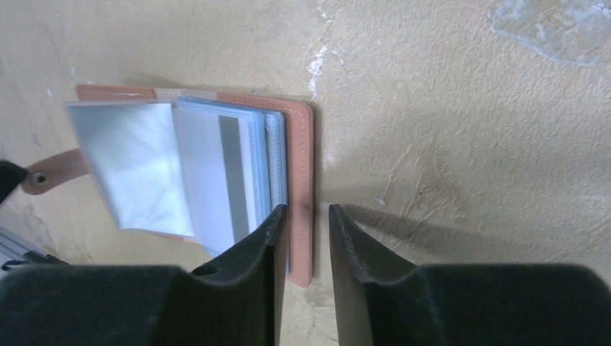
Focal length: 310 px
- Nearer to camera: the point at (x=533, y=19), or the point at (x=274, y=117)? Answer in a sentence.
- The point at (x=533, y=19) is the nearer one.
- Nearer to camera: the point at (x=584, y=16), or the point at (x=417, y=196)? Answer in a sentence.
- The point at (x=584, y=16) is the nearer one.
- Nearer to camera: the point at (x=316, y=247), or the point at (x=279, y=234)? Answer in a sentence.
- The point at (x=279, y=234) is the nearer one.
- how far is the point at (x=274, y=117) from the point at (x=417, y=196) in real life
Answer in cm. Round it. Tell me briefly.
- Just about 7 cm.
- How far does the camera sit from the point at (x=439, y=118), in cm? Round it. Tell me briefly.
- 11 cm from the camera.
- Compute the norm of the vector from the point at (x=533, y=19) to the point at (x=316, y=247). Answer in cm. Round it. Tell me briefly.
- Looks like 13 cm.
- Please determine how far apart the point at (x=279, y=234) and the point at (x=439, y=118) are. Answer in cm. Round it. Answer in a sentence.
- The distance is about 7 cm.
